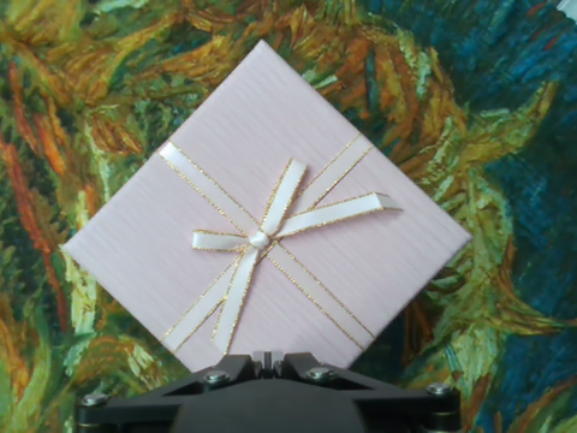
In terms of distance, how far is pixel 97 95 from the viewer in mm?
335

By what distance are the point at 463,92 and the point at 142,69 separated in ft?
0.692

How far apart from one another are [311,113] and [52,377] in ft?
0.775

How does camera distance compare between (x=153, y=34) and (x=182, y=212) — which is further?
(x=153, y=34)

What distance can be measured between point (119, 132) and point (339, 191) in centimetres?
15.1

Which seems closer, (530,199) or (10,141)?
(10,141)

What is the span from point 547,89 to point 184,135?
0.253 metres

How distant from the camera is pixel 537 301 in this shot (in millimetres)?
385

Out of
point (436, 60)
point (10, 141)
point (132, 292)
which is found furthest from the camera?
point (436, 60)

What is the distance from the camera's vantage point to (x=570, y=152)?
1.246 feet

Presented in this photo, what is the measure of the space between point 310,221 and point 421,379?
16.5 centimetres

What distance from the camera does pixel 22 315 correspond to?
342 mm

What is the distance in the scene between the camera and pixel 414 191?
29.4 centimetres

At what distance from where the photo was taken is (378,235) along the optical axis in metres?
0.292

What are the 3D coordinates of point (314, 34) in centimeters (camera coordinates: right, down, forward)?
(1.7, -11.8, 35.2)

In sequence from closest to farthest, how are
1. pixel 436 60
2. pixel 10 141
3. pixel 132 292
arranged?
pixel 132 292 < pixel 10 141 < pixel 436 60

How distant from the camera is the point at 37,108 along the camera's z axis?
13.16 inches

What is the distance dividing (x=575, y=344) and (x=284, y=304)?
23.3cm

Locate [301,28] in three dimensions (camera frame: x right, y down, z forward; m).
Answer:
(0.008, -0.122, 0.351)

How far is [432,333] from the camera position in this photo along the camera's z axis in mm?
378

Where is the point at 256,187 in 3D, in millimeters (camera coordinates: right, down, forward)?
(-17, -15, 283)

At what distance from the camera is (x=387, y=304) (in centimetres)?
29.4

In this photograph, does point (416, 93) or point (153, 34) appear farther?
point (416, 93)
